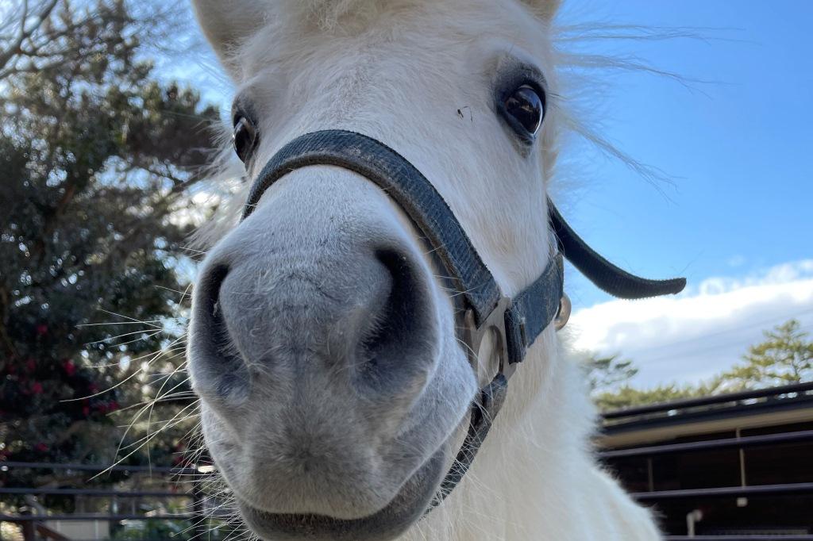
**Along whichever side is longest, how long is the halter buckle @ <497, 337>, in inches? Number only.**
2.0

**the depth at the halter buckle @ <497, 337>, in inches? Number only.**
18.9

